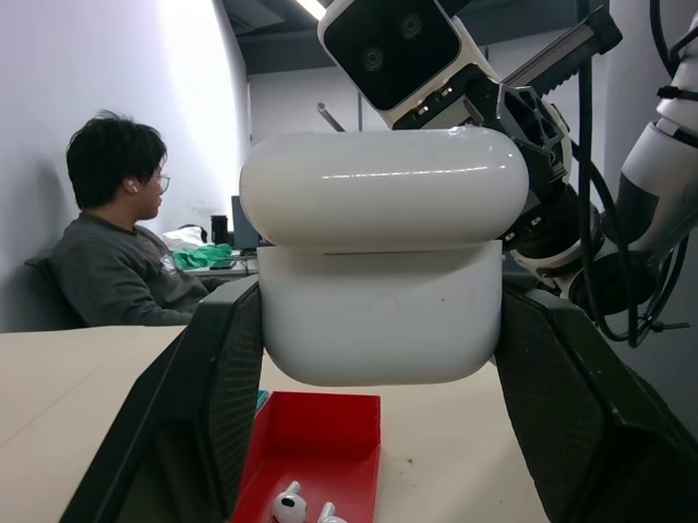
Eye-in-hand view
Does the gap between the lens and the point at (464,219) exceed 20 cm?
nope
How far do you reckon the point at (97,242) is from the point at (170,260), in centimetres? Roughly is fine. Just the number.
17
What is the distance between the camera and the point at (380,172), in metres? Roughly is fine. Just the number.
0.07
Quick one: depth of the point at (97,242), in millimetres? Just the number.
856
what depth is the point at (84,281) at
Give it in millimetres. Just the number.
834
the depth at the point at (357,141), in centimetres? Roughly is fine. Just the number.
7
